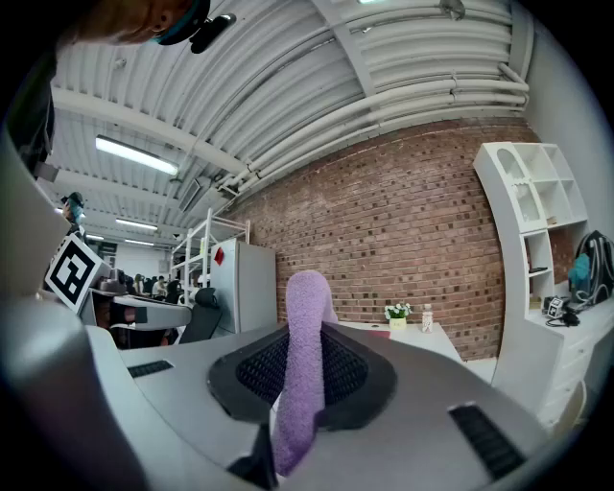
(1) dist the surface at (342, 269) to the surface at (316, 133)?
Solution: Approx. 1.43 m.
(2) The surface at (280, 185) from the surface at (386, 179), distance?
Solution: Approx. 1.32 m.
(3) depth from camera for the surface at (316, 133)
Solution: Approx. 1.29 m.
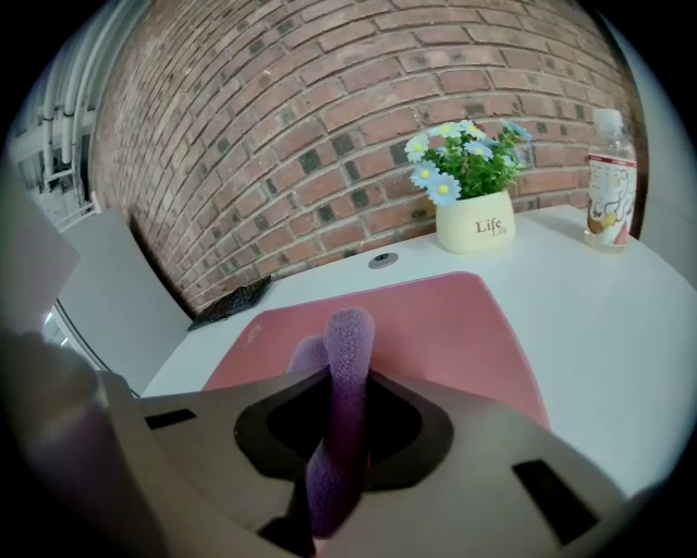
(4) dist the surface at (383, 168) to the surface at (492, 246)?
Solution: Approx. 0.24 m.
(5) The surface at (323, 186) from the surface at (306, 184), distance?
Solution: Approx. 0.04 m.
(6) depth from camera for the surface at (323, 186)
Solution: Approx. 0.32 m.
